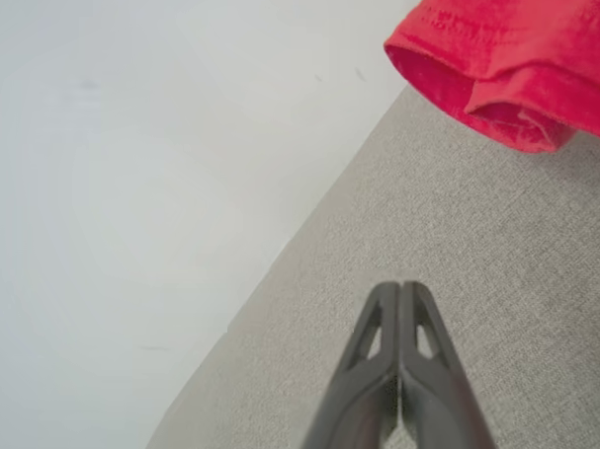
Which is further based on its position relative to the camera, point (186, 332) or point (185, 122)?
point (186, 332)

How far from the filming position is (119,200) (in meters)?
0.698

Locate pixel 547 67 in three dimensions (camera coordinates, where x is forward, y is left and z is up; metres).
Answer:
(0.109, -0.059, 0.039)

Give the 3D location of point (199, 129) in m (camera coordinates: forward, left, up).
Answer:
(0.630, 0.116, 0.113)

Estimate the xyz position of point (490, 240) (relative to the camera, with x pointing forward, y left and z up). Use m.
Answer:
(0.206, -0.085, -0.007)

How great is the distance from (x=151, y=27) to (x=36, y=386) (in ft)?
2.214

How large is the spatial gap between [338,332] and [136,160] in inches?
17.62

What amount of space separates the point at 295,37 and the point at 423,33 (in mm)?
420

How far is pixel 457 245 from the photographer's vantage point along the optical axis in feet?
0.747

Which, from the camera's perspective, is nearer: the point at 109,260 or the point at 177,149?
the point at 177,149

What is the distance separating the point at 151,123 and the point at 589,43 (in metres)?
0.584

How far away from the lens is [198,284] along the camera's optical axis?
0.780 meters

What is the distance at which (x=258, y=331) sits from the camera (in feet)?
1.438

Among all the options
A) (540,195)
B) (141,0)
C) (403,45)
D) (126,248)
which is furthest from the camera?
(126,248)

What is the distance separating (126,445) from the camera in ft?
3.401

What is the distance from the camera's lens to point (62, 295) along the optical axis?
2.631 feet

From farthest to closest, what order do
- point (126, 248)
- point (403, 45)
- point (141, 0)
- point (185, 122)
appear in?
point (126, 248), point (185, 122), point (141, 0), point (403, 45)

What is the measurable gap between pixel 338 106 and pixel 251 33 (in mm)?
123

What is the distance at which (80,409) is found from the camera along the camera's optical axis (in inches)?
38.00

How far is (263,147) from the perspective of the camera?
638 mm

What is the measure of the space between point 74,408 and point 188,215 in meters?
0.499

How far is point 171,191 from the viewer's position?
0.684 meters

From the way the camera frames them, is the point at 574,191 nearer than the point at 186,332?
Yes
